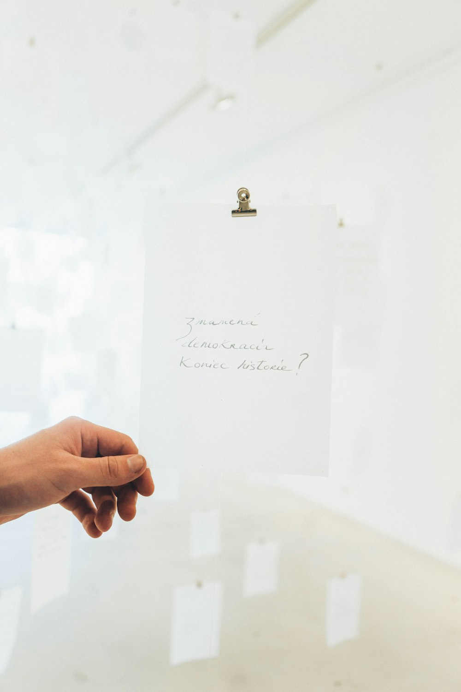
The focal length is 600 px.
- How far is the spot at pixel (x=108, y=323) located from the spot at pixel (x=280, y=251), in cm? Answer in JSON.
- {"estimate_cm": 21.7}
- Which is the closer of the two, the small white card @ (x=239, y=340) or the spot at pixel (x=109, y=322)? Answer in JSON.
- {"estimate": "small white card @ (x=239, y=340)"}
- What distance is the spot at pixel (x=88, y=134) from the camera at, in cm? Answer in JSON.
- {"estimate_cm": 60.8}
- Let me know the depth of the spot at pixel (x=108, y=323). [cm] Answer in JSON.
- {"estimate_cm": 60.5}
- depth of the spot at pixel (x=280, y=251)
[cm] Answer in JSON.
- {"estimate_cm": 47.1}
